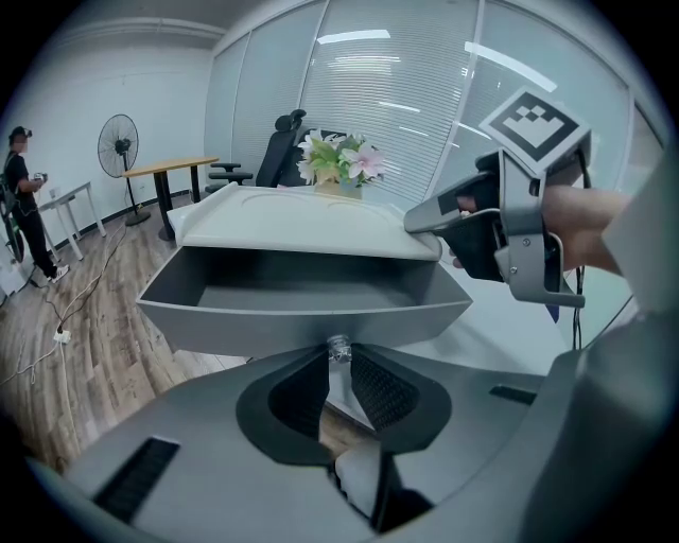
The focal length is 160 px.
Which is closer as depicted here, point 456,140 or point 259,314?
point 259,314

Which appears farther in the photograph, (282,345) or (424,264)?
(424,264)

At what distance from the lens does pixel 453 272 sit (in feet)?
0.949

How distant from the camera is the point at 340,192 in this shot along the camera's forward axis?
331 millimetres

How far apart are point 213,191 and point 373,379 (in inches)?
33.13

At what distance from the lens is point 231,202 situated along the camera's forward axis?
0.153 metres

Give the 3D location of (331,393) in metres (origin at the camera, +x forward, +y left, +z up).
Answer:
(0.105, 0.005, -0.097)

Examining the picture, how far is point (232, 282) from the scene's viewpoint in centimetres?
14.2

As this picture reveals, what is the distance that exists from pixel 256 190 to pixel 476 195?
0.250 m

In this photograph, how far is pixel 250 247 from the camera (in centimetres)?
10.7

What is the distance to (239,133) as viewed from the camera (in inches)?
50.64

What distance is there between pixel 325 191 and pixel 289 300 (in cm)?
27.7

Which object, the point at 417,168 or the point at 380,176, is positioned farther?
the point at 417,168

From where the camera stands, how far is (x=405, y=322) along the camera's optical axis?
0.114 metres

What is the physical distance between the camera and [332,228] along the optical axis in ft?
0.484

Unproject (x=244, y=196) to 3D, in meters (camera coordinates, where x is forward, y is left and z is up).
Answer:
(0.171, 0.116, 0.090)

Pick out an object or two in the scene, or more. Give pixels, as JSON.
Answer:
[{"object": "drawer", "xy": [303, 309]}, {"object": "person", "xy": [20, 202]}]

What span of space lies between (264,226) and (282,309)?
2.89 inches
